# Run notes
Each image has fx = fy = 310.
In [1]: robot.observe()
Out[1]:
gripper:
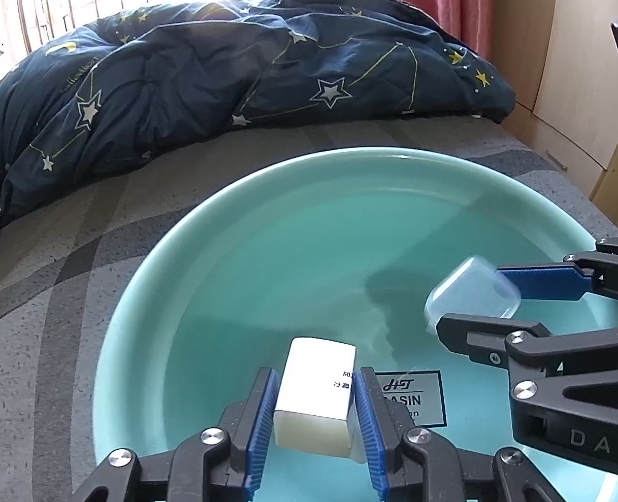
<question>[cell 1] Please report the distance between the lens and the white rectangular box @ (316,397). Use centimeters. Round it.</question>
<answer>10</answer>
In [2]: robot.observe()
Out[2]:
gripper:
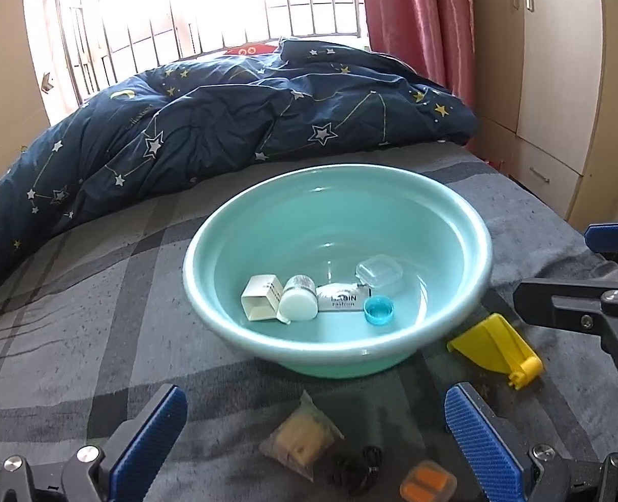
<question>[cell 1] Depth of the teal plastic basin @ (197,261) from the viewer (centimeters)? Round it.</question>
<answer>15</answer>
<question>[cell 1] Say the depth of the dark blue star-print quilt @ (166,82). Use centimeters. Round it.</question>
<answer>36</answer>
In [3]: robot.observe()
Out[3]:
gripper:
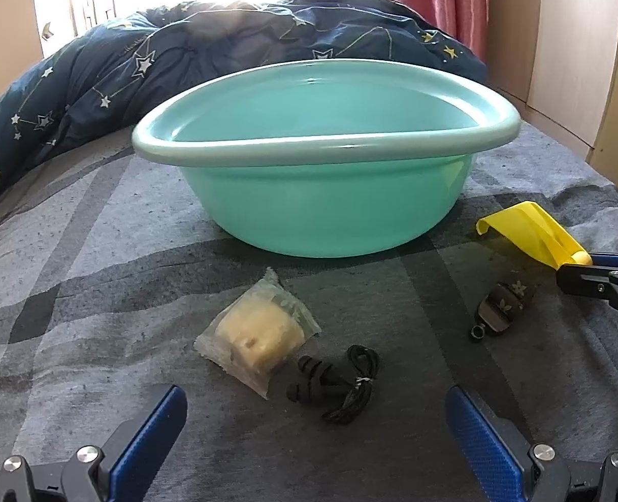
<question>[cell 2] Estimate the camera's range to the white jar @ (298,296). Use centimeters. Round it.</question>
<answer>29</answer>
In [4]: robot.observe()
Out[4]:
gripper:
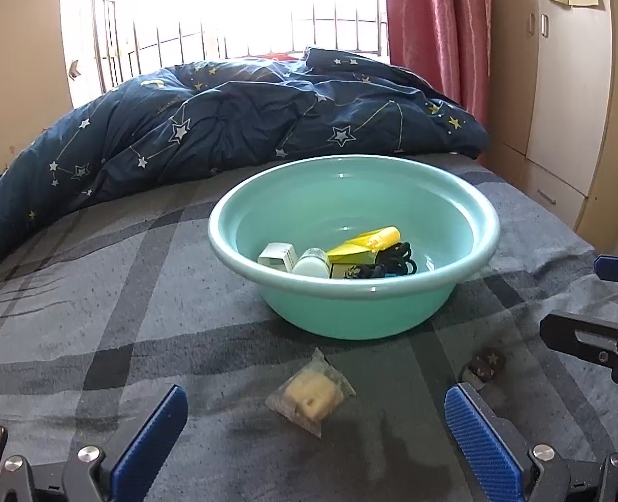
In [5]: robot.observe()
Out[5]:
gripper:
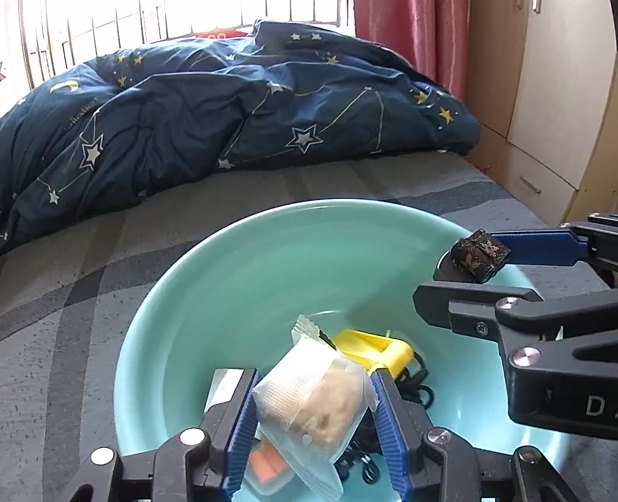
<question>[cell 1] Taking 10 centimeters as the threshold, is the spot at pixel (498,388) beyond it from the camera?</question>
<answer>yep</answer>
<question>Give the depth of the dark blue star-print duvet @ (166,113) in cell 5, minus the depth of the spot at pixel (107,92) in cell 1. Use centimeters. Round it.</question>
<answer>12</answer>
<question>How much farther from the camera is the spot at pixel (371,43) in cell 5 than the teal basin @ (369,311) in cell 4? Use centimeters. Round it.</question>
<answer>33</answer>
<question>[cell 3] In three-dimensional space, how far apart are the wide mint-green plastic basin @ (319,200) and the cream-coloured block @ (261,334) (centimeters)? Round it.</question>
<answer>7</answer>
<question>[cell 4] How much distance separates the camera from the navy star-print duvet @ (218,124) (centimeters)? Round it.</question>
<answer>60</answer>
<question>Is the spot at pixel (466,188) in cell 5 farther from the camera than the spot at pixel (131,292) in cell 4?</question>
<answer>yep</answer>
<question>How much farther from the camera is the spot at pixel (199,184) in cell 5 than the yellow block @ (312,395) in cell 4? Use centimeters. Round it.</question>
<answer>28</answer>
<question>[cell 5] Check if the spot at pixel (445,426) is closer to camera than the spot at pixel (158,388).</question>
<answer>nope</answer>
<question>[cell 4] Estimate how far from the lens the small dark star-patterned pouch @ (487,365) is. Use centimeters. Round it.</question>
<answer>21</answer>
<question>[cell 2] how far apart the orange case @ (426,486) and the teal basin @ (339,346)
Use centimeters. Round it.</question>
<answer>12</answer>
